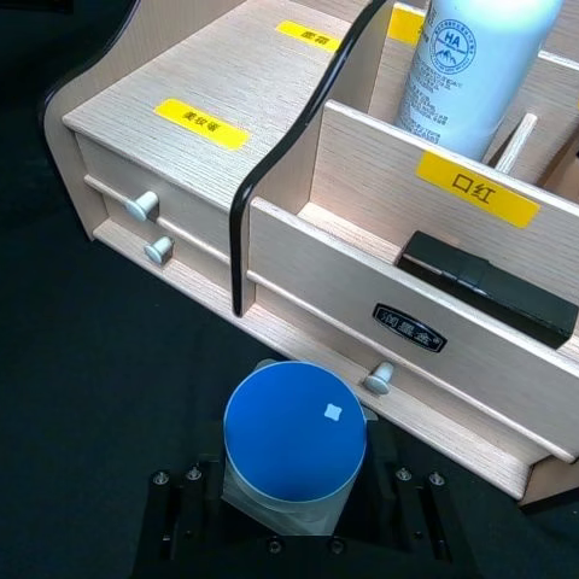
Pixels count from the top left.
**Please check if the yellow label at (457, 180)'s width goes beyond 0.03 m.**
no

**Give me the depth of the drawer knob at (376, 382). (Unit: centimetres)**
It's about 22.0 cm away.

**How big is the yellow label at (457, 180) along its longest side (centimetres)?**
I make the yellow label at (457, 180) about 4.9 cm.

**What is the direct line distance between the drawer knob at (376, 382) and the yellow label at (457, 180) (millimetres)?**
I get 96 mm.

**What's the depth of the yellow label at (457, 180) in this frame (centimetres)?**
That's 19.4 cm.

